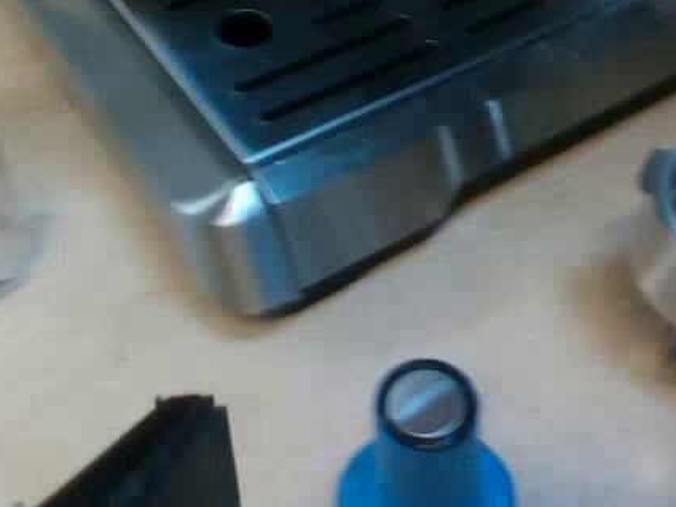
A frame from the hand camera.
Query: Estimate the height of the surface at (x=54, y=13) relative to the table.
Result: About 52mm
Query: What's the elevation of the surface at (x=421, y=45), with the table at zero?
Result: About 56mm
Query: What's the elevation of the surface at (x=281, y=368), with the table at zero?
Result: About 0mm
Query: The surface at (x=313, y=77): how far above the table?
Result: About 57mm
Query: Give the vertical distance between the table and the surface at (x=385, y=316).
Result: About 0mm
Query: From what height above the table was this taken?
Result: About 269mm
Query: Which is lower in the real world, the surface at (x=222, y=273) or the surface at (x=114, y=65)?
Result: The surface at (x=222, y=273)
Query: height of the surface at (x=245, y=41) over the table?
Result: About 53mm
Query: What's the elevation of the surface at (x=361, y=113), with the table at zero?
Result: About 56mm
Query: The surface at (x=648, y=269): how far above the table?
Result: About 46mm
